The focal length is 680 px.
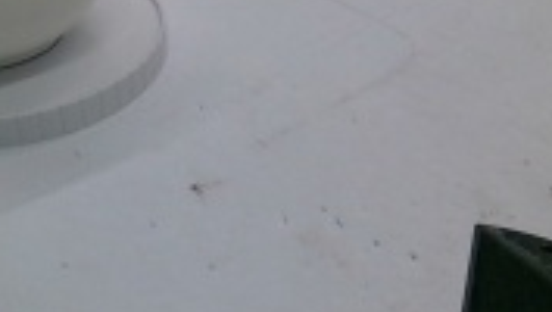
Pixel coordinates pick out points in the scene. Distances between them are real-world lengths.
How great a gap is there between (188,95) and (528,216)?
6.22 inches

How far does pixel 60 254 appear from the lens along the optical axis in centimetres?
24.1

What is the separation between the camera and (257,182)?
284 millimetres

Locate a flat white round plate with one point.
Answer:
[113,51]

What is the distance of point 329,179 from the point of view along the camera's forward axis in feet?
0.947

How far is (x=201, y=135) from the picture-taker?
30.7 centimetres

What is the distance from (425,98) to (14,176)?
0.196m

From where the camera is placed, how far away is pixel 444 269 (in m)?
0.253

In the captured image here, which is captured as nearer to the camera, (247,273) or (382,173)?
(247,273)

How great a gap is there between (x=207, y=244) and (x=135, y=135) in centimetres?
7.7

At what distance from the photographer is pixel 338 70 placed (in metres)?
0.359

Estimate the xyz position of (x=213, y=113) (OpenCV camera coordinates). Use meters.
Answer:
(-0.030, -0.019, 0.321)

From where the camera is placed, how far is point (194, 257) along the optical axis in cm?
24.7

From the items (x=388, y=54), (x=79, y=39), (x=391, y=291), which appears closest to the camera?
(x=391, y=291)

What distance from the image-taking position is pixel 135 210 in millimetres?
263

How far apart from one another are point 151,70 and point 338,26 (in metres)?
0.116

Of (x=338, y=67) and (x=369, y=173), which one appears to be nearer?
(x=369, y=173)

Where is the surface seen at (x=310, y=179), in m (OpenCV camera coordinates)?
(0.013, 0.010, 0.288)
